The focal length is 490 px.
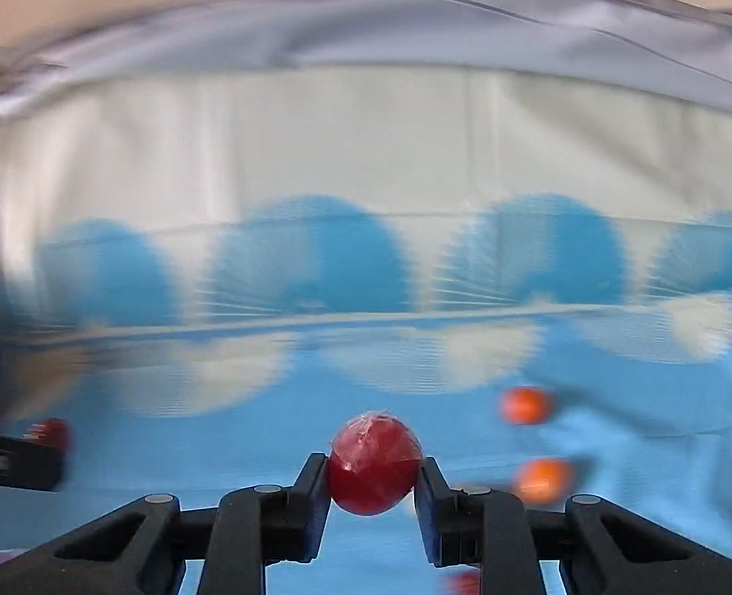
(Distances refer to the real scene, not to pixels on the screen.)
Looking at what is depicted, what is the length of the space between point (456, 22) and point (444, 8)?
23 millimetres

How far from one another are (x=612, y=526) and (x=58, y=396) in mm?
667

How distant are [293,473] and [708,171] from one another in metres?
0.655

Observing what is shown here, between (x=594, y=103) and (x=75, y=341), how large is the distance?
0.758 meters

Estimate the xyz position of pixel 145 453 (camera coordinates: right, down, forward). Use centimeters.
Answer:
(-22.7, 15.4, 45.5)

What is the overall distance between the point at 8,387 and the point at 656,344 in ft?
2.765

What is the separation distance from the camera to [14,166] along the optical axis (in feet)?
1.876

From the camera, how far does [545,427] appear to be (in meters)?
0.423

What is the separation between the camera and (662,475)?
13.45 inches

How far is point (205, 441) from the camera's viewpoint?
46.5 centimetres

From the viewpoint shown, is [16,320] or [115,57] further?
[16,320]

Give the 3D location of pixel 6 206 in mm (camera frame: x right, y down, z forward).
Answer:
(-525, -150, 583)

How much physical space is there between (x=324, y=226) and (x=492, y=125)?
238mm

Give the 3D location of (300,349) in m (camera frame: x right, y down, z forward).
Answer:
(-0.079, 0.062, 0.593)

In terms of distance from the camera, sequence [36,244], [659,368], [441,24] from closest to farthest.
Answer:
[659,368] → [441,24] → [36,244]

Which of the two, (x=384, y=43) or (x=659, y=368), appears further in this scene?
(x=384, y=43)

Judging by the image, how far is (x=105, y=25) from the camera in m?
0.573

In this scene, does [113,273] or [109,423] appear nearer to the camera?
[109,423]

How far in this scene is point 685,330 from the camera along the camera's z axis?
52.1cm

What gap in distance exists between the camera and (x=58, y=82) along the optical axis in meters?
0.530

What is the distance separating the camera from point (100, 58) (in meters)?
0.531

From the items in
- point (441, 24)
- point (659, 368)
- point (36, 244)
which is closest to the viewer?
point (659, 368)

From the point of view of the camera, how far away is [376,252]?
1.975ft
